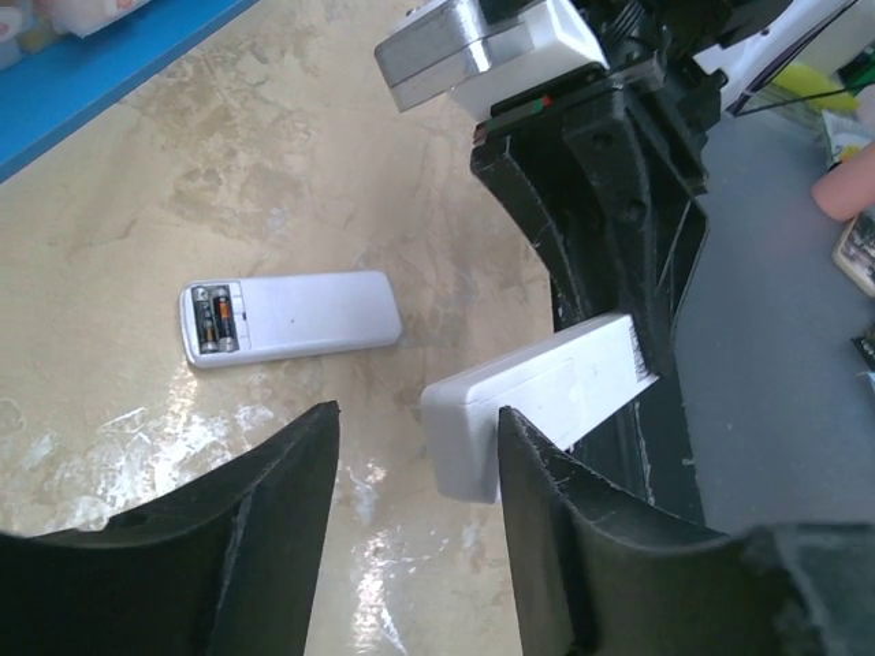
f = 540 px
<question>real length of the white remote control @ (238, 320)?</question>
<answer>Approximately 5.2 inches.</answer>
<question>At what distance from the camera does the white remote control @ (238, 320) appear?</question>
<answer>Approximately 12.6 inches.</answer>
